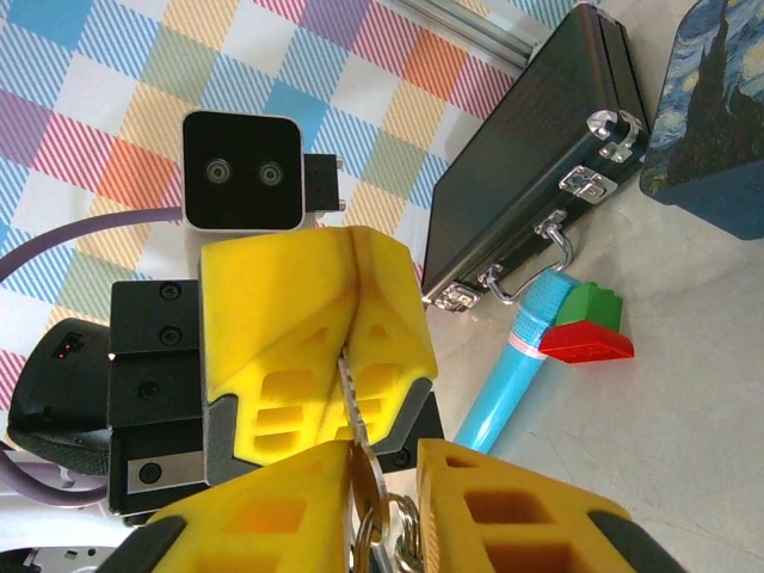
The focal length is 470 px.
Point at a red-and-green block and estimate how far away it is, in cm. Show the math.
Pixel: (586, 328)
Edges: (580, 285), (588, 361)
Apparent span = √((588 − 580)² + (361 − 285)²) = 76 px
Physical span ≈ 5.7 cm
Depth = focal length × physical span ÷ apparent span = 470 × 5.7 ÷ 76 = 35.2 cm
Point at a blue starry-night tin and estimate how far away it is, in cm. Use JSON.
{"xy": [710, 108], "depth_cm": 23.8}
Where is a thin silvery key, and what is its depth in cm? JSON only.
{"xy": [352, 402], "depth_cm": 9.1}
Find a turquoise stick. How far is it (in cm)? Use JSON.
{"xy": [512, 381], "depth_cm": 40.0}
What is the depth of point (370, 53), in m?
0.732
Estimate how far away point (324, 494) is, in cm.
6.9
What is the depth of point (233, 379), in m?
0.088
